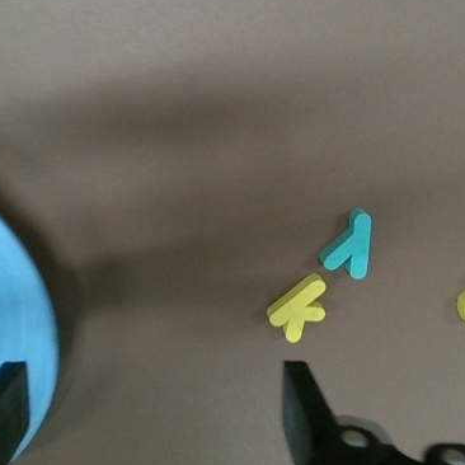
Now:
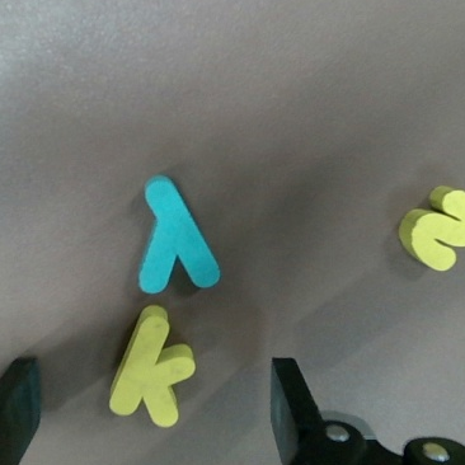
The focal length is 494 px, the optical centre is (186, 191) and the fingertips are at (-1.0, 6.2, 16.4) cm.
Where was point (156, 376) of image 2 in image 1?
[302, 312]
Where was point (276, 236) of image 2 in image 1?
[400, 269]
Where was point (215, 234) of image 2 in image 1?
[374, 254]
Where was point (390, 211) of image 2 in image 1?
[460, 283]
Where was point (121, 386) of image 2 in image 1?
[282, 309]
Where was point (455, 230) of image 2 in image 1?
out of view
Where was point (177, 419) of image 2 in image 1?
[298, 340]
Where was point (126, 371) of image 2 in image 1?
[290, 303]
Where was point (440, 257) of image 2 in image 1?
out of view
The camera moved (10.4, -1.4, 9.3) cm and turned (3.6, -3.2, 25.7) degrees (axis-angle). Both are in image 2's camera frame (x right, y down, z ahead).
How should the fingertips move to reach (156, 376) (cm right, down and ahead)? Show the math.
In image 1: (302, 312)
Lens distortion: small
With the camera's turn undone = (302, 312) rotated by (-3.6, 3.2, -25.7) degrees = (382, 276)
Parallax in x = 382 − 156 = 226 px
Pixels from centre = 382 − 186 = 196 px
Depth = (focal length × move right − pixels from centre × move ahead) ÷ parallax = (494 × 10.4 − 196 × 9.3) ÷ 226 = (5137.6 − 1822.8) ÷ 226 = 3314.8 ÷ 226 = 14.7 cm
Right of the camera = (x − centre x) × depth ÷ focal length = (156 − 186) × 14.7 ÷ 494 = -0.9 cm
Down from the camera = (y − centre y) × depth ÷ focal length = (376 − 191) × 14.7 ÷ 494 = 5.5 cm
Offset = (right, down, depth) − fingertips = (-0.9, 5.5, 14.7) − (-1.0, 6.2, 16.4) = (0.1, -0.7, -1.7) cm
Between the fingers? yes
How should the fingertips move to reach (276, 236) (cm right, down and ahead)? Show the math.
In image 1: (400, 269)
Lens distortion: small
With the camera's turn undone = (400, 269) rotated by (-3.6, 3.2, -25.7) degrees = (454, 192)
Parallax in x = 454 − 276 = 178 px
Pixels from centre = 454 − 186 = 268 px
Depth = (focal length × move right − pixels from centre × move ahead) ÷ parallax = (494 × 10.4 − 268 × 9.3) ÷ 178 = (5137.6 − 2492.4) ÷ 178 = 2645.2 ÷ 178 = 14.9 cm
Right of the camera = (x − centre x) × depth ÷ focal length = (276 − 186) × 14.9 ÷ 494 = 2.7 cm
Down from the camera = (y − centre y) × depth ÷ focal length = (236 − 191) × 14.9 ÷ 494 = 1.4 cm
Offset = (right, down, depth) − fingertips = (2.7, 1.4, 14.9) − (-1.0, 6.2, 16.4) = (3.7, -4.8, -1.5) cm
Between the fingers? no
